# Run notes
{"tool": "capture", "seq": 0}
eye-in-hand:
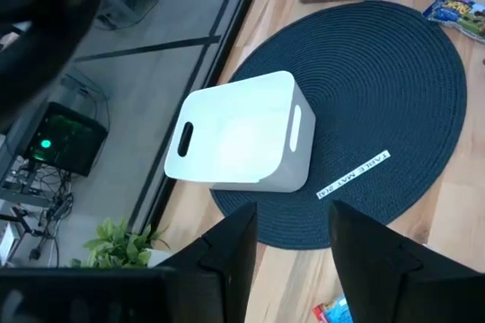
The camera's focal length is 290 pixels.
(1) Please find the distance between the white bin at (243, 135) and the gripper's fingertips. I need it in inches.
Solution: about 14.0 inches
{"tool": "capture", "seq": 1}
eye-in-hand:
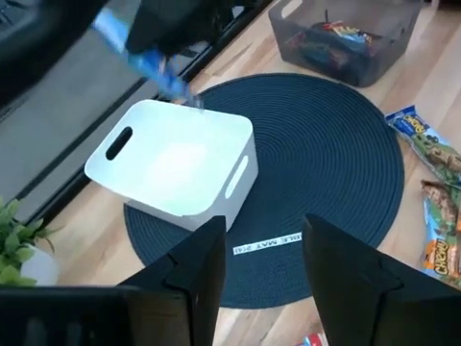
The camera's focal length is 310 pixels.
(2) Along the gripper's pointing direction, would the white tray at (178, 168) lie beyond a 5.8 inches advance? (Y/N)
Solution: Y
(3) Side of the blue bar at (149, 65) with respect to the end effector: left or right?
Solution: left
